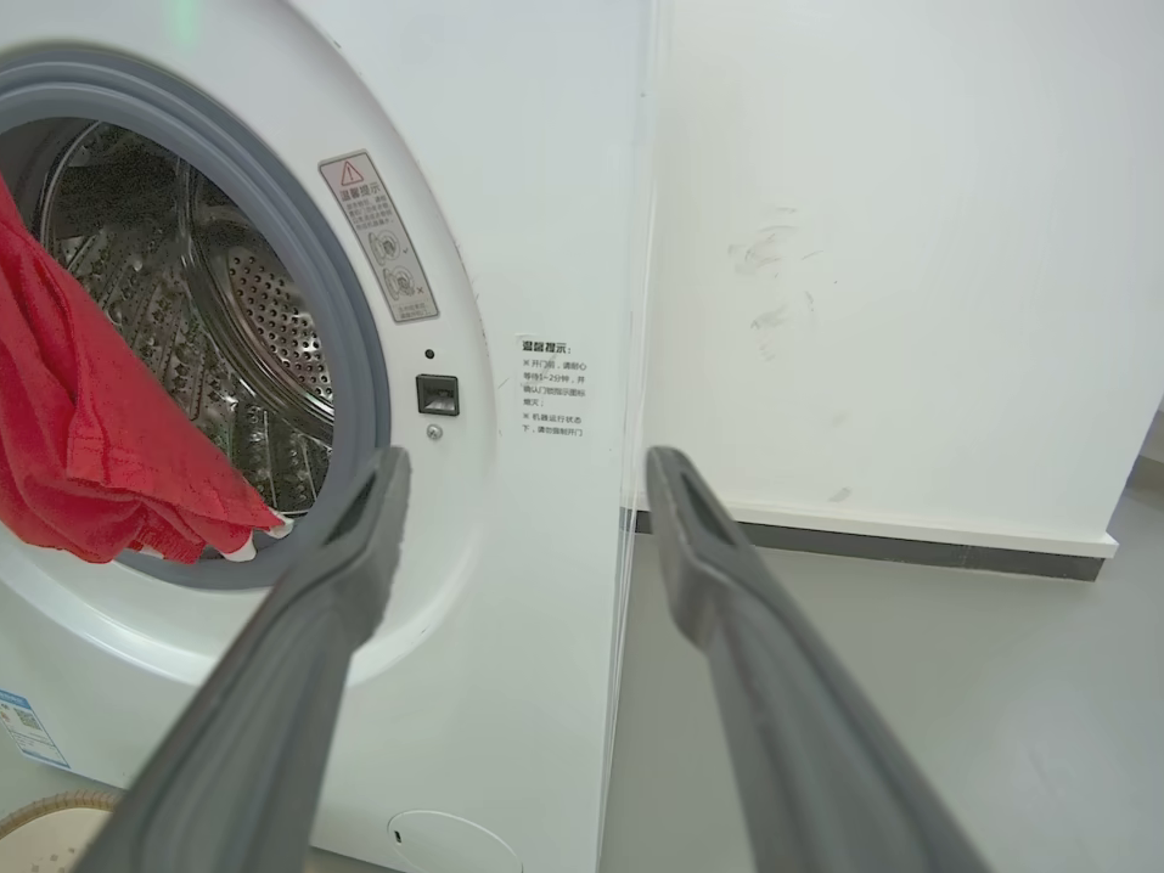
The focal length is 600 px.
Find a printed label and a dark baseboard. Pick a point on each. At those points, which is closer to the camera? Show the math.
Printed label: at (352, 174), depth: about 27.9 cm
Dark baseboard: at (881, 545), depth: about 90.1 cm
Depths: 27.9 < 90.1
Closer to the camera: printed label
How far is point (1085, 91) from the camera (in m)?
0.616
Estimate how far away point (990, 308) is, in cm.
73.5
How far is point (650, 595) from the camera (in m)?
0.857
